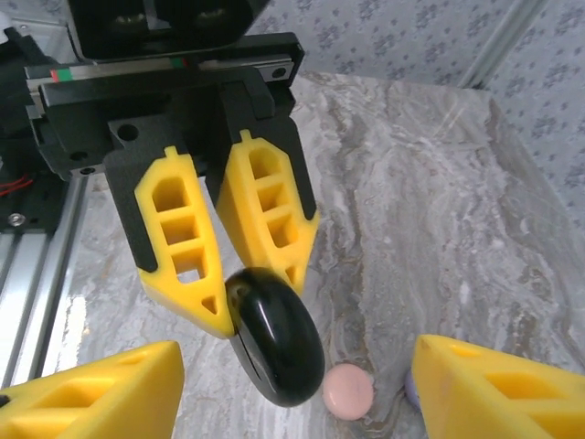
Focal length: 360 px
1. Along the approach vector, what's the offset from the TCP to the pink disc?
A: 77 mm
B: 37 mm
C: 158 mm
C
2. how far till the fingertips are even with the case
8 mm
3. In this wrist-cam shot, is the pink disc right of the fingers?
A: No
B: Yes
B
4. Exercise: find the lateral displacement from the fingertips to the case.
5 mm left
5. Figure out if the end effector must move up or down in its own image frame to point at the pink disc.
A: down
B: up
A
